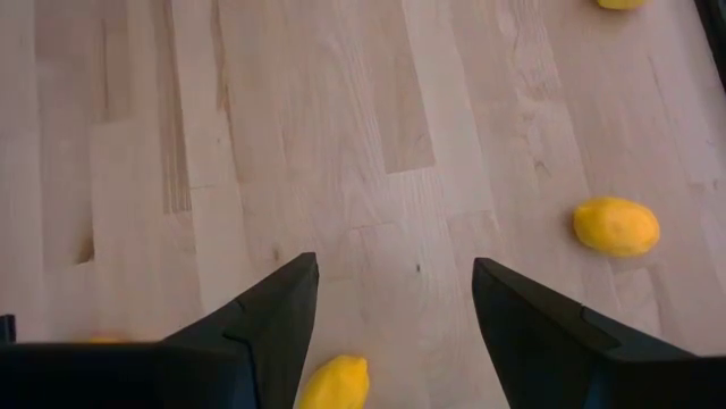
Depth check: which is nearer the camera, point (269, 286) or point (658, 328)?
point (269, 286)

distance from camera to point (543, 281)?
33.3 cm

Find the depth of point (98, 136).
35.5 cm

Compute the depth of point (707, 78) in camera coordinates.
36.5 cm

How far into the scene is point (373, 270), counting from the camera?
33.4 cm

